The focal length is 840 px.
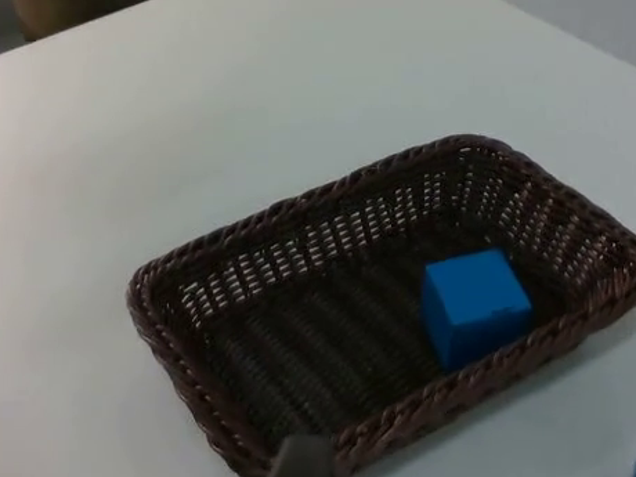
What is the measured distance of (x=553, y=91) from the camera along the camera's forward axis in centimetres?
77.8

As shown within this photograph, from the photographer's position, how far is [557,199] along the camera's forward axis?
0.570 m

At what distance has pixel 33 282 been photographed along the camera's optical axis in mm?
611

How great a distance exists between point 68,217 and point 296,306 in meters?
0.210

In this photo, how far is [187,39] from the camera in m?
0.861

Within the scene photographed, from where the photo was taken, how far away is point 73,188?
68.9 centimetres

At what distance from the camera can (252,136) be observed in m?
0.738

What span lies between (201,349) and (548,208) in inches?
9.95

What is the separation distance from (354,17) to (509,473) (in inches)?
21.50

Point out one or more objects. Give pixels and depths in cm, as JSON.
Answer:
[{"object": "basket", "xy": [300, 212], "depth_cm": 56.6}, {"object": "large blue block", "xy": [474, 304], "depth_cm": 49.8}]

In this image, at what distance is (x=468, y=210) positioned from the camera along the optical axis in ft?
2.071

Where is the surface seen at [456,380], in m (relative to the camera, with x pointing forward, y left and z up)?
(0.454, -0.075, -0.077)

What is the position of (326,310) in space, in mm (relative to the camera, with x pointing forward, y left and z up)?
(572, -6, -49)

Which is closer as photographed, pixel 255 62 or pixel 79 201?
pixel 79 201

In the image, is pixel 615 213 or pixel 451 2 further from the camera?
pixel 451 2

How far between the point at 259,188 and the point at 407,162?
0.141m

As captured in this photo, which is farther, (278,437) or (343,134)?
(343,134)

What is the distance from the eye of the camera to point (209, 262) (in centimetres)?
54.5
